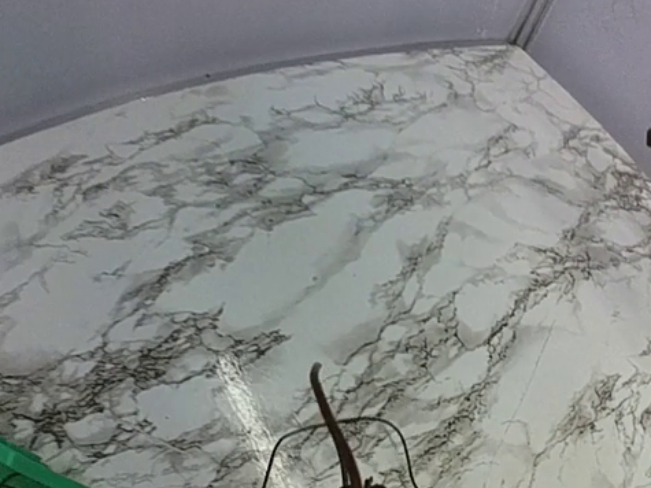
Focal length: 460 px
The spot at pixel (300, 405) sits 12 in from the camera.
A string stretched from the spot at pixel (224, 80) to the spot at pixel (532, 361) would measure 17 in.
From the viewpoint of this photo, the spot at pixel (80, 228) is 15 in away.
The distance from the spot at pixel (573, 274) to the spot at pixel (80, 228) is 19 in.
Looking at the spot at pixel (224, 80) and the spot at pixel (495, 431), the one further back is the spot at pixel (224, 80).
